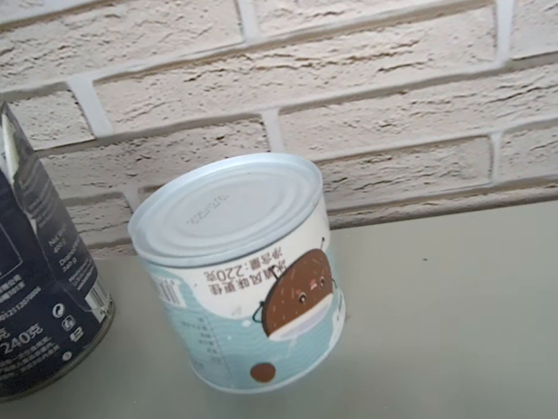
**Question:** At what distance from the camera does the short white-lidded can appear, in cm? Just the number.
**Answer:** 14.1

**Question:** What gripper opening do I need for the short white-lidded can, in cm? Just the number.
**Answer:** 6.3

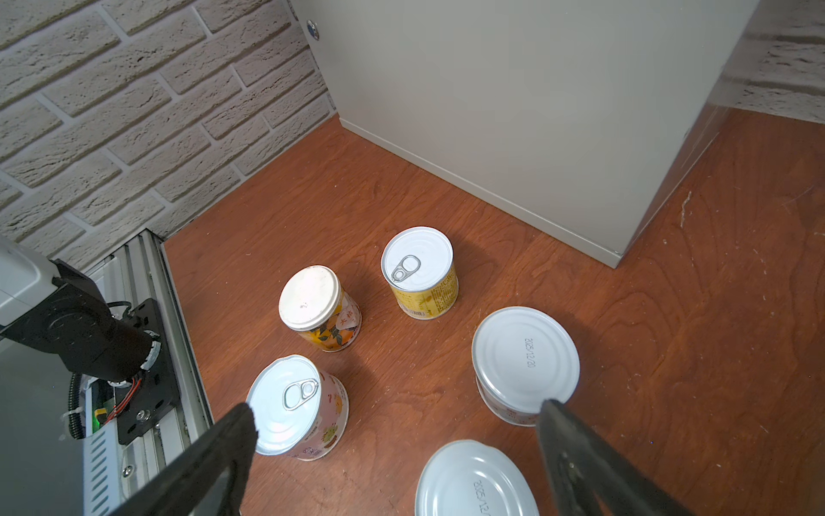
**Question:** At what distance from the camera does the pink-labelled can at [299, 402] appear, in cm? Just the number.
**Answer:** 24.9

**Question:** What gripper opening do I need for the yellow can at [417, 259], in cm? Just the number.
**Answer:** 6.9

